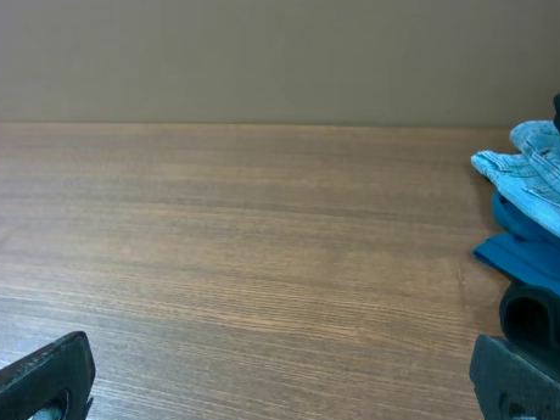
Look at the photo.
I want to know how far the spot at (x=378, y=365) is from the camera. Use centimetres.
25.9
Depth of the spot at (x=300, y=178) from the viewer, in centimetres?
47.2
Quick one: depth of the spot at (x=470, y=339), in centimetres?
26.8
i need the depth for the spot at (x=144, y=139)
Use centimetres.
60.8
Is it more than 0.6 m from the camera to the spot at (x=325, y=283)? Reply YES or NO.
NO.
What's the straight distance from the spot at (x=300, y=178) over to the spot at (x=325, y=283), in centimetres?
17.7
